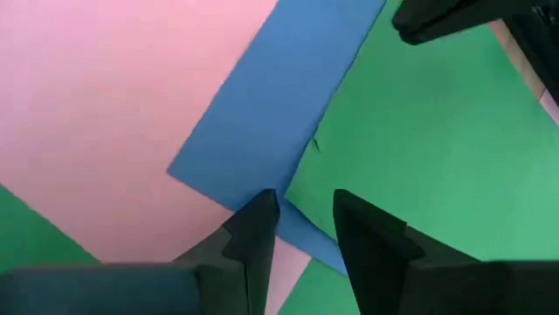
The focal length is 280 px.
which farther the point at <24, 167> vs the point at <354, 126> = point at <354, 126>
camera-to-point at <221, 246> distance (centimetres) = 6.2
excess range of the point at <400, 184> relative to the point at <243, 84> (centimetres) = 3.3
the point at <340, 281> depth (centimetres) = 11.7
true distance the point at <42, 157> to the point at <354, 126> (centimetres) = 11.5
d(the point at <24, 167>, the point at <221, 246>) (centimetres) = 5.6
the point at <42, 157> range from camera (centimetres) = 7.4
